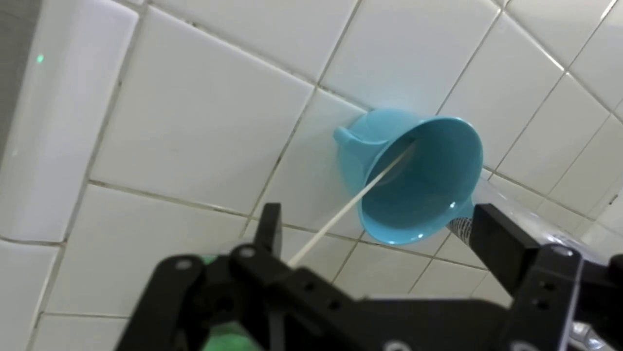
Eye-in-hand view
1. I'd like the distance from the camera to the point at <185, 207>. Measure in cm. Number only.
25.7
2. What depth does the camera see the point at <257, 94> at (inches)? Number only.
9.3
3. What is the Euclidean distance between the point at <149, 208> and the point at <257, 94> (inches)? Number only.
4.3
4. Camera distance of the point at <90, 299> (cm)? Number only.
26.4
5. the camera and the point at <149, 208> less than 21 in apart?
yes
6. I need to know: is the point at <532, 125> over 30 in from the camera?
no
